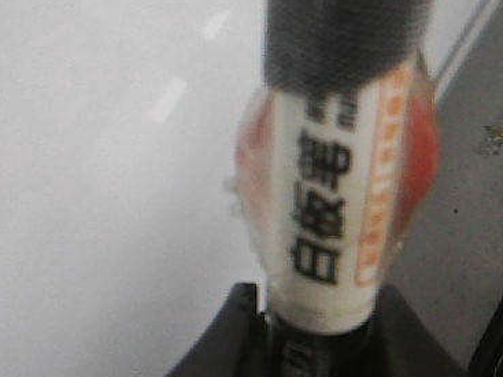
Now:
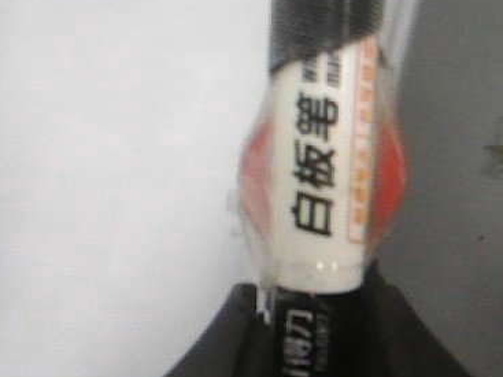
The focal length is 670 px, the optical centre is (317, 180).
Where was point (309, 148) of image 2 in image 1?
moved
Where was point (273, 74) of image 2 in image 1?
moved
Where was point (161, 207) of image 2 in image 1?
hidden
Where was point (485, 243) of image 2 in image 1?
[461, 215]
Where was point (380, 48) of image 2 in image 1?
moved
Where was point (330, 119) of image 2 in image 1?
moved
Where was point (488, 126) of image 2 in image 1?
[492, 106]
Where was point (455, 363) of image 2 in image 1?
on the gripper
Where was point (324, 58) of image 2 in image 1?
moved
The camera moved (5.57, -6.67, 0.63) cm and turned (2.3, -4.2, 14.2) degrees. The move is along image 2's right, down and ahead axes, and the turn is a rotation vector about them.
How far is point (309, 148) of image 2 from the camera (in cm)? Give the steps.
In image 1: it moved, so can't triangulate
Depth ≈ 9.9 cm
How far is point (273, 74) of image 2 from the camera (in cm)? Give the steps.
In image 1: it moved, so can't triangulate
Depth ≈ 10.0 cm
